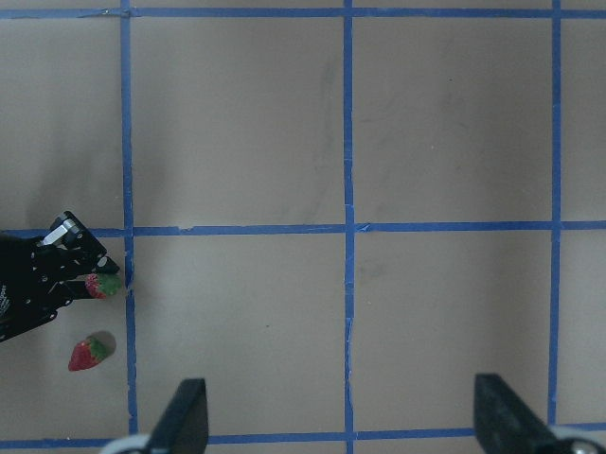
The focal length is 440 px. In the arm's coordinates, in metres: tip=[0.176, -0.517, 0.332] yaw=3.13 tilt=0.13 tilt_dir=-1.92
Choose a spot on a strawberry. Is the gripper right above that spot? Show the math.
Strawberry: at (89, 352)
Spot straight below the gripper: (305, 286)
Error right in the picture ≈ -0.233 m
Error up in the picture ≈ -0.063 m
Picture right, in the arm's axes = (cos(yaw), sin(yaw)) = (cos(3.13), sin(3.13)) = (-1.000, 0.012)
Picture up, in the arm's axes = (-sin(yaw), cos(yaw)) = (-0.012, -1.000)
Move = error right × picture right + error up × picture up = -0.233 × (-1.000, 0.012) + (-0.063) × (-0.012, -1.000) = (0.234, 0.060) m
Target = tip + move = (0.176, -0.517) + (0.234, 0.060) = (0.410, -0.457) m
Length of the move = √(0.234² + 0.060²) = 0.242 m
Lined up (within 0.02 m)? 0.242 ≥ 0.02, so no
